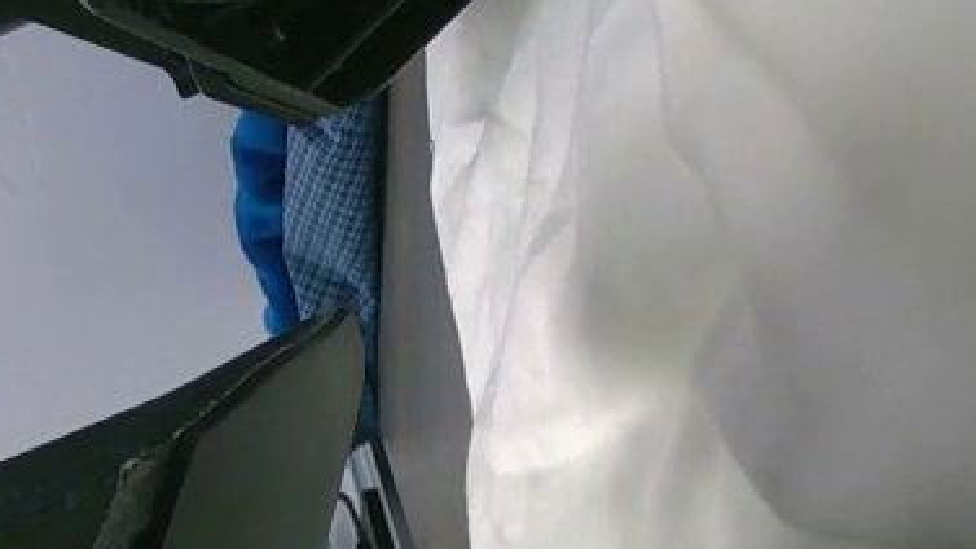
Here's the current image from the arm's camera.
Under 20 centimeters from my fingertips to the white cloth @ column 922, row 117?
Options: No | Yes
Yes
